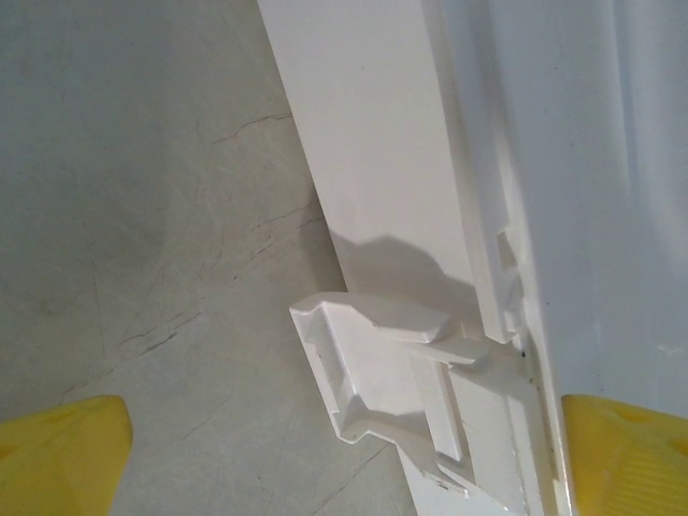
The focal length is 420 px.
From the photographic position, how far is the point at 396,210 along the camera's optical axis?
3.79 inches

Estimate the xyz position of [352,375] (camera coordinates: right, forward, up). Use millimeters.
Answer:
(4, 121, -33)

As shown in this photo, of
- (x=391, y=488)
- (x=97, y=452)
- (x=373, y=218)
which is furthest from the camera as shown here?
(x=391, y=488)

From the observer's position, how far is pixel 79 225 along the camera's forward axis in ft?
0.316

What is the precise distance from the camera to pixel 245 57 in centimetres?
11.2

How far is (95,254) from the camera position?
99 mm

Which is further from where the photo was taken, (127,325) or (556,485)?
(127,325)

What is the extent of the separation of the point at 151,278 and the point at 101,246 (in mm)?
14

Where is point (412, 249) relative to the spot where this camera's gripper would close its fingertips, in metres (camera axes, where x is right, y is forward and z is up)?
(0.016, 0.004, 0.037)

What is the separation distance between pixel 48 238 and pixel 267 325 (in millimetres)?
59

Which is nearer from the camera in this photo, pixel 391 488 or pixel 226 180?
pixel 226 180

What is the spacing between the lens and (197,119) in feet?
0.352

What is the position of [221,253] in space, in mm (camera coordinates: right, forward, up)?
(-31, 115, 2)

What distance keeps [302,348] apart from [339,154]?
0.061 metres

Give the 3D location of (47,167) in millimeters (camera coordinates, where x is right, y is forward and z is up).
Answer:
(-64, 92, 20)

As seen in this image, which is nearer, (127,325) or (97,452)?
(97,452)

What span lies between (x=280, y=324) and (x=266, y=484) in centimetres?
5.1

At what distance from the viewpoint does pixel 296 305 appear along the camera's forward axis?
12.3cm

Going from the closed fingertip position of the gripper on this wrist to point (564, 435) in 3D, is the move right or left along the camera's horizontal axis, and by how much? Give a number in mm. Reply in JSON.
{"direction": "right", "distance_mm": 46}

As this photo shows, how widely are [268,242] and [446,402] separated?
64 millimetres

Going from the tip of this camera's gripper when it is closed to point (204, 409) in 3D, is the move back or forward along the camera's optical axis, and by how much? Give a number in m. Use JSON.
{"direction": "forward", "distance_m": 0.024}

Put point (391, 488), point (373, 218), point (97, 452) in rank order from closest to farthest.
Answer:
1. point (97, 452)
2. point (373, 218)
3. point (391, 488)

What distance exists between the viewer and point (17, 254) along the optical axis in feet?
0.298

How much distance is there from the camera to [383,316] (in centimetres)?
9.7

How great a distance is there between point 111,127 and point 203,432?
8.3cm

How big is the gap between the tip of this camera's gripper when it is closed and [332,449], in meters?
0.057

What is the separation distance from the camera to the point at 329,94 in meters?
0.100
